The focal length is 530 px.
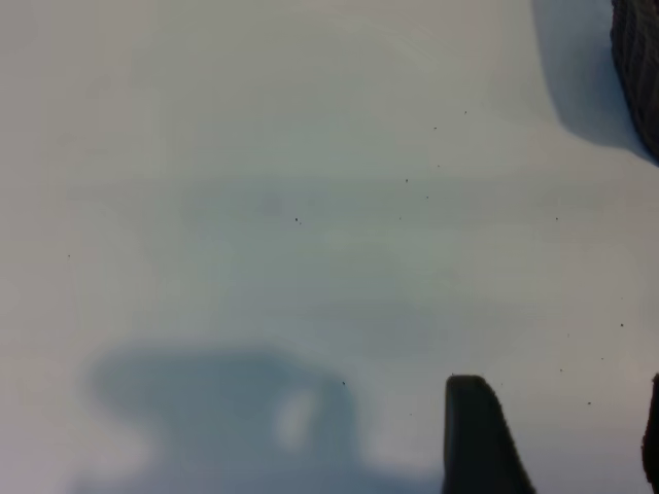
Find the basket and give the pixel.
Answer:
(638, 62)

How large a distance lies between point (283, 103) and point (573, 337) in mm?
266

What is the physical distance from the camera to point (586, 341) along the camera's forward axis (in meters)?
0.326

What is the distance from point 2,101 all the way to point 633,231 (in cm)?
47.8

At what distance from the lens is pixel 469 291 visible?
1.123 ft

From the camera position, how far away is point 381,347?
0.326 m

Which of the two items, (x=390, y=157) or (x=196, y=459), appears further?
(x=390, y=157)

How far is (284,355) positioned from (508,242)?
0.166m

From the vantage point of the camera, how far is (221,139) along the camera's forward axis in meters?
0.403

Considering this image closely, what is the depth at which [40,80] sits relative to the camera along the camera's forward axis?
1.417 feet

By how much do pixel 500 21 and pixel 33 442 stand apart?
0.464 metres

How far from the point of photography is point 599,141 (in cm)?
39.8

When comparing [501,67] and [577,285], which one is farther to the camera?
[501,67]

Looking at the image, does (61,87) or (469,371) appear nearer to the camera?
(469,371)

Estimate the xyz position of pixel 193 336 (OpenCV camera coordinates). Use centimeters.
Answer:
(-8.9, 6.4, 33.1)

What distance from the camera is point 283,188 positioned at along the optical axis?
38.2 centimetres

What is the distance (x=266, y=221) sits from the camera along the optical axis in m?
0.369

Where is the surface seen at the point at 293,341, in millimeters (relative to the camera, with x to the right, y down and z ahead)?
(-26, 67, 329)
